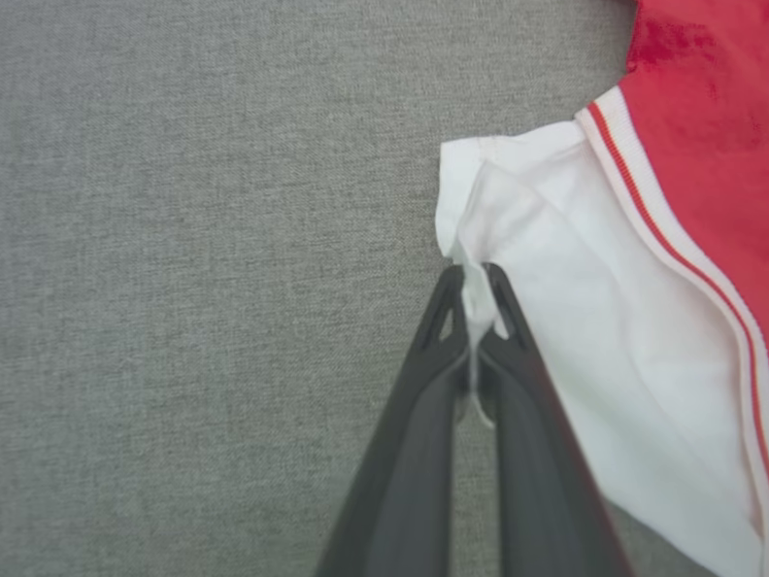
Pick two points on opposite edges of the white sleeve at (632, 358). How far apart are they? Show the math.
Real size ~ 14.6 cm
Edge pixels: (484, 138), (762, 551)
Apparent size = sqrt((762 - 484)**2 + (551 - 138)**2) = 498 px
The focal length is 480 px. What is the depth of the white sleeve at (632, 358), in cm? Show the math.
Distance = focal length * real size / apparent size = 480 * 14.6 / 498 = 14.1 cm
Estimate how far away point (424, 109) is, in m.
0.159
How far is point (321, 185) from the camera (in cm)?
15.0
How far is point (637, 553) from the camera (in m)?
0.134
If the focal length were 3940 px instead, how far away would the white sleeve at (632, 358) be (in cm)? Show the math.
Distance = focal length * real size / apparent size = 3940 * 14.6 / 498 = 115.5 cm
